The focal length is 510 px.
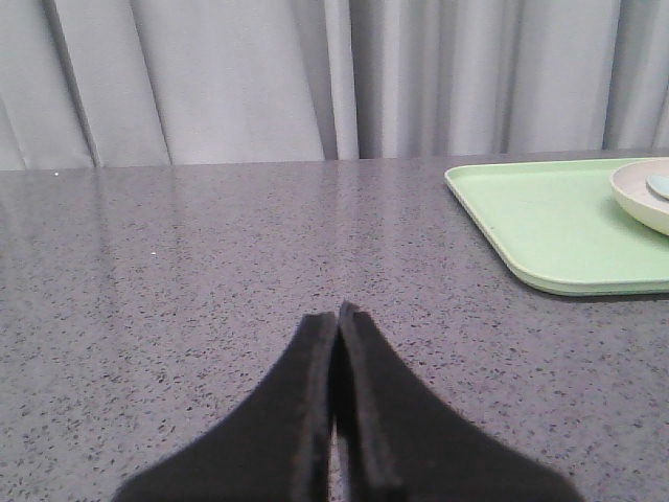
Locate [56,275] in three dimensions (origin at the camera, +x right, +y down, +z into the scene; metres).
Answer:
(-0.197, 0.034, 0.367)

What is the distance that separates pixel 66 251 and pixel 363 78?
1.271 feet

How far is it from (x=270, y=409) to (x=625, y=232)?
1.281 ft

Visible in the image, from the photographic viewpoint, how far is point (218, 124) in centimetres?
62.8

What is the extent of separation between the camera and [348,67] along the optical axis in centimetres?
60.6

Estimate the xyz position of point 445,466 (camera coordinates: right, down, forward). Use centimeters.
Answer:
(1.3, 2.8, 6.1)

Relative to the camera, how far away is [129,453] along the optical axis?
0.688ft

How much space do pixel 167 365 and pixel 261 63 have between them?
0.42 metres

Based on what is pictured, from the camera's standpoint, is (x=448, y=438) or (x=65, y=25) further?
(x=65, y=25)

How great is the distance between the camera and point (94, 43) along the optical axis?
22.88 inches

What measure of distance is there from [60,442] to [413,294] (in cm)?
20.0

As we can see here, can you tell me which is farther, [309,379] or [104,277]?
[104,277]

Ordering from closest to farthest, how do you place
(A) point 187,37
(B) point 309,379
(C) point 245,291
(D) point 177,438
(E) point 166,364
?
(B) point 309,379 → (D) point 177,438 → (E) point 166,364 → (C) point 245,291 → (A) point 187,37

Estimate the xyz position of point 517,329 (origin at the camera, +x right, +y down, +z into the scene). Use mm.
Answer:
(99, 55, 280)

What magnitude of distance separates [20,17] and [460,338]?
58.4 centimetres

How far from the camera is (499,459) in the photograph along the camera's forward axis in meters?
0.06

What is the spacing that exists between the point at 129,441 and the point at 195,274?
153 millimetres

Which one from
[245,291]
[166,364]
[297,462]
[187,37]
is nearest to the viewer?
[297,462]

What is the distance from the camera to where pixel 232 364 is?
26.2 cm

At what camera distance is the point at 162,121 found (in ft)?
2.07

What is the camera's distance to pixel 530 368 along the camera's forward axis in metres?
0.25

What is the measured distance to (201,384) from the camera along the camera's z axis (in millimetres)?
248

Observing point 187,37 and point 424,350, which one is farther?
point 187,37
